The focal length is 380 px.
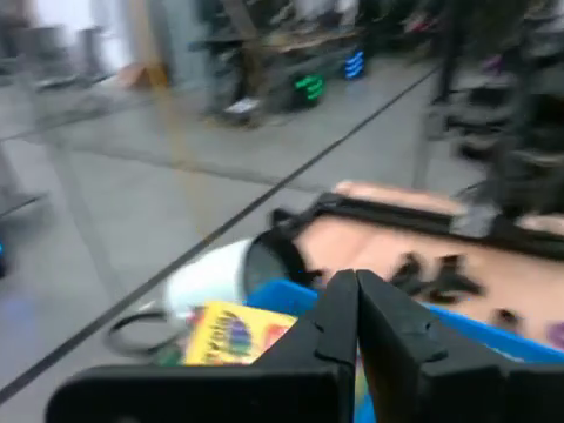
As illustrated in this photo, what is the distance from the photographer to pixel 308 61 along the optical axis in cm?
522.3

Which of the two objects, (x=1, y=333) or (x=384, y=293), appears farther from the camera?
(x=1, y=333)

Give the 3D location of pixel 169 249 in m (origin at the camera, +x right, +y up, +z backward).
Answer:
(-0.651, -0.224, -2.303)

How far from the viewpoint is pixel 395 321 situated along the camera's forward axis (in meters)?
0.07

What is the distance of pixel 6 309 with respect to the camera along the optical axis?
194.7cm

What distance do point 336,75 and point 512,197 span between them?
605.8cm

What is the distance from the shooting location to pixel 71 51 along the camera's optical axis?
16.900 ft

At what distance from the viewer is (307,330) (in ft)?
0.23

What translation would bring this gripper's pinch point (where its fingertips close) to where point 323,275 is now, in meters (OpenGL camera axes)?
(0.048, -0.085, -0.513)

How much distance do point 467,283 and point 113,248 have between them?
2.22 metres

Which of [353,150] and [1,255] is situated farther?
[353,150]

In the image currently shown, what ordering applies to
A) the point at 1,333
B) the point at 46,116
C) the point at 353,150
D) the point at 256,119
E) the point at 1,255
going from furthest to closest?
the point at 46,116 > the point at 256,119 > the point at 353,150 > the point at 1,255 > the point at 1,333

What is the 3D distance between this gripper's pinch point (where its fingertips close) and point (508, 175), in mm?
348

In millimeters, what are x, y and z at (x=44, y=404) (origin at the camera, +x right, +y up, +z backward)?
(-859, -702, -1456)

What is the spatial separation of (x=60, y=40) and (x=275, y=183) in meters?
3.88

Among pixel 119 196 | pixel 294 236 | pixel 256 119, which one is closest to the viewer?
pixel 294 236

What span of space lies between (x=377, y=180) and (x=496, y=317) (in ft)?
8.16

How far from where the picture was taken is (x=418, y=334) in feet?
0.21

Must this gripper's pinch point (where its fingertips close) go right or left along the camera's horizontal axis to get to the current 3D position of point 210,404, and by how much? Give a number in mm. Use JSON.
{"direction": "left", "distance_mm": 28}

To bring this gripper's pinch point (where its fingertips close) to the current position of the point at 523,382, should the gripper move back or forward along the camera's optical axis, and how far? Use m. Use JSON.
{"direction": "back", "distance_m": 0.075}

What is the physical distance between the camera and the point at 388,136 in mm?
3791

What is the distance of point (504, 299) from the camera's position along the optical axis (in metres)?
0.54

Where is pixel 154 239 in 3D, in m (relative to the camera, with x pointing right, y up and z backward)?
(-0.777, -0.170, -2.426)

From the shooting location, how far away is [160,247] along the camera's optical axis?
7.670 feet

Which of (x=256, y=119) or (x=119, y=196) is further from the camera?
(x=256, y=119)

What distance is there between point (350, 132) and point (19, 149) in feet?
11.18

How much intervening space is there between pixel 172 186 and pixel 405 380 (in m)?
3.19
